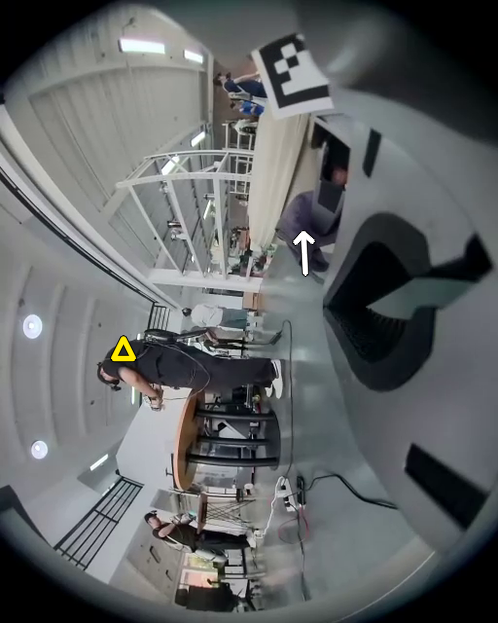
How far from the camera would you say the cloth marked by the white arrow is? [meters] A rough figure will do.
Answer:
0.15m
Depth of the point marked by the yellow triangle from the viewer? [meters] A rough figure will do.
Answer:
0.94m
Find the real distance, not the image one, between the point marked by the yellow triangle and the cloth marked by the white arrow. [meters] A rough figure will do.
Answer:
1.40m
